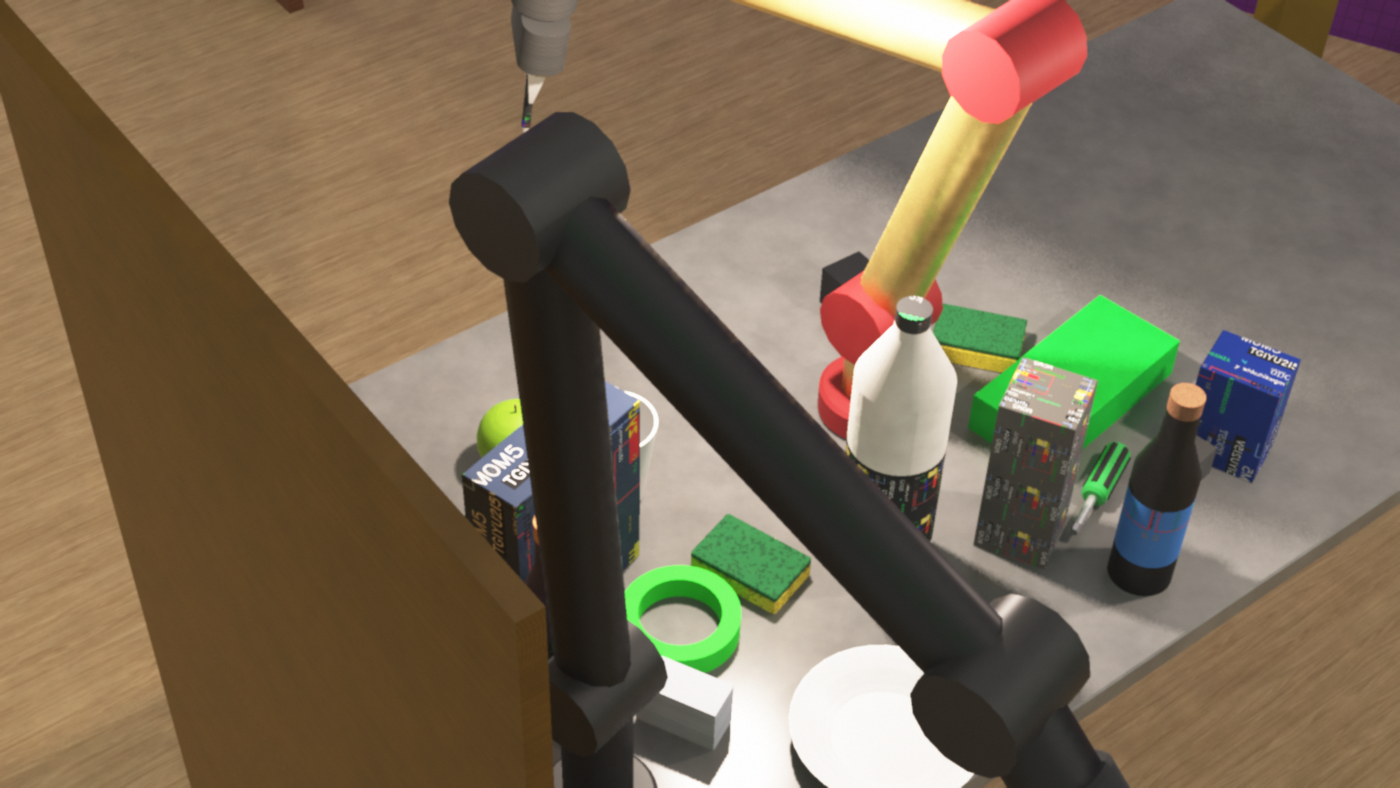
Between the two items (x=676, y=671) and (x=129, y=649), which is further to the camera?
(x=129, y=649)

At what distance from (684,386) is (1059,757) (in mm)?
311

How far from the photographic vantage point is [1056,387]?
5.703ft

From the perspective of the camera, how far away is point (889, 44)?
1.653 metres

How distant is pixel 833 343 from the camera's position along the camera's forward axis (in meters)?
1.892

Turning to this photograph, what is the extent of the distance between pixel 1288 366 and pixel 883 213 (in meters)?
0.521

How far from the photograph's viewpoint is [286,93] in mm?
3918

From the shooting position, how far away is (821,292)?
2081 millimetres

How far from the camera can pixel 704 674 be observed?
65.85 inches

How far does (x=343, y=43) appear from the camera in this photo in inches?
159.32

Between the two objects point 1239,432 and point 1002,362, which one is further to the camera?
point 1002,362

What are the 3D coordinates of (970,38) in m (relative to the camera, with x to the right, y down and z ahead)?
(0.215, -0.282, 1.556)

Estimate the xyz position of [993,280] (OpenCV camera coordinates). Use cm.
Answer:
(31.8, -12.3, 212.6)

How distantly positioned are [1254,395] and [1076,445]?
0.717 feet

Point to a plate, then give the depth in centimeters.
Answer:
(866, 724), 169.5 centimeters

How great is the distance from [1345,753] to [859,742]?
1416 mm

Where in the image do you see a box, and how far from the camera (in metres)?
[1243,401], 1.860 metres

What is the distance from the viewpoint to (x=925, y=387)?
164.2 centimetres

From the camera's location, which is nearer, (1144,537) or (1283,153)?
(1144,537)
